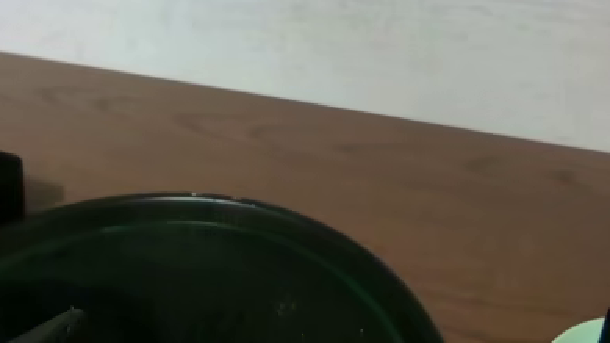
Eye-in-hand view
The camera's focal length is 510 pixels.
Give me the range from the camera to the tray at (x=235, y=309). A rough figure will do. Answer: 33 cm or so.
